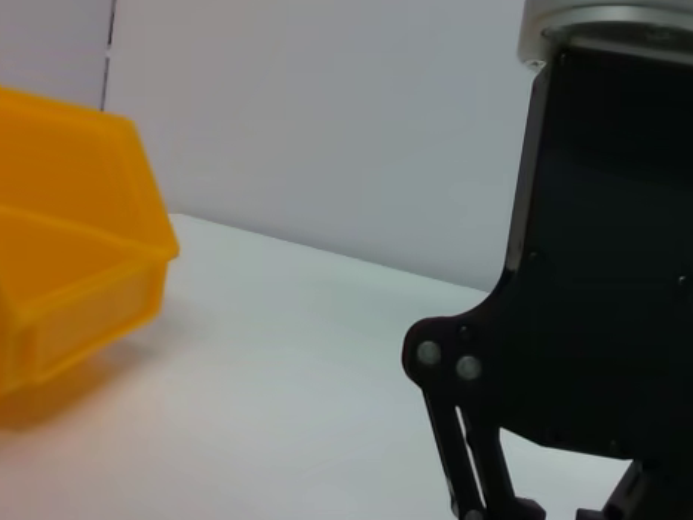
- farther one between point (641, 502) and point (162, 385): point (162, 385)
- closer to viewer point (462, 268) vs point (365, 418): point (365, 418)
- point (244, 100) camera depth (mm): 768
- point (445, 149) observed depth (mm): 747
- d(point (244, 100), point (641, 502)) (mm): 616
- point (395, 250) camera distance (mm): 773
